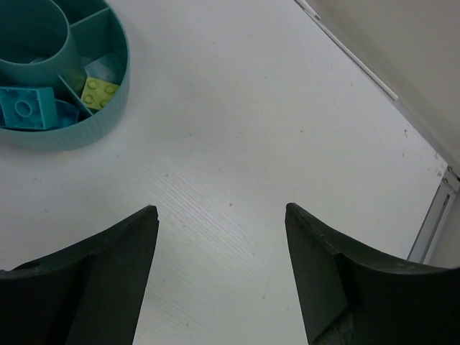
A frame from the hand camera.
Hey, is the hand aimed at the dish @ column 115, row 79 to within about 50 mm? No.
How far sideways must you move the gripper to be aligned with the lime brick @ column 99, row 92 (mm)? 126 mm to the left.
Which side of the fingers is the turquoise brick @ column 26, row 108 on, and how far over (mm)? 156 mm to the left.
